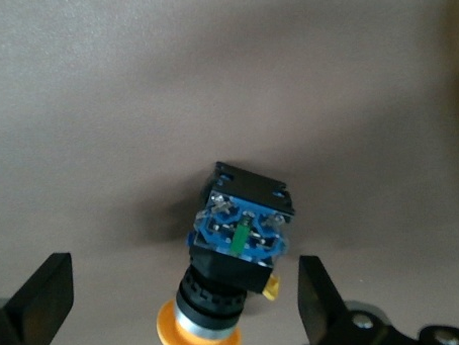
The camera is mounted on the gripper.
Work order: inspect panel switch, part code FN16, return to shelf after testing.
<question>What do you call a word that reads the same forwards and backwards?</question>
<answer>A palindrome</answer>
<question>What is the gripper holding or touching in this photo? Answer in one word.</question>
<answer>Nothing</answer>
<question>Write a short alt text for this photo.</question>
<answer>Push-button switch between open gripper jaws</answer>
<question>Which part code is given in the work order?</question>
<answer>The part code in the work order is FN16.</answer>
<question>How should the TCP move, along its own three axes, to reach the yellow button at [236, 259]? [m] Number only. Use signs: + is right and up and forward.</question>
<answer>0.018, 0.009, -0.013</answer>
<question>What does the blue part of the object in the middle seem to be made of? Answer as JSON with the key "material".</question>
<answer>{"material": "plastic"}</answer>
